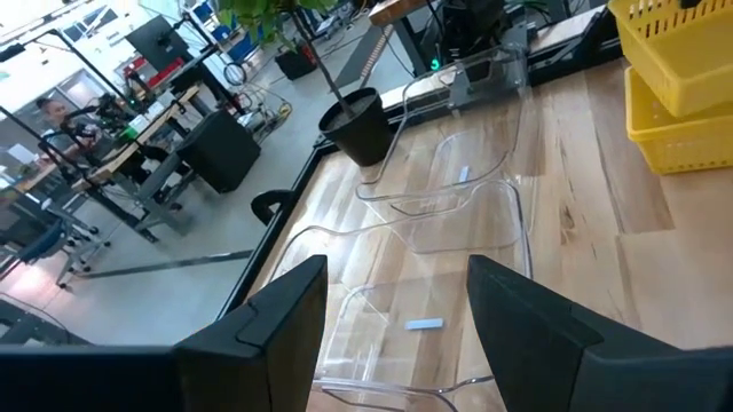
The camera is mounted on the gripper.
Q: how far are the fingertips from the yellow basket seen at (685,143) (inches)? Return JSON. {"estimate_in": 13.9}
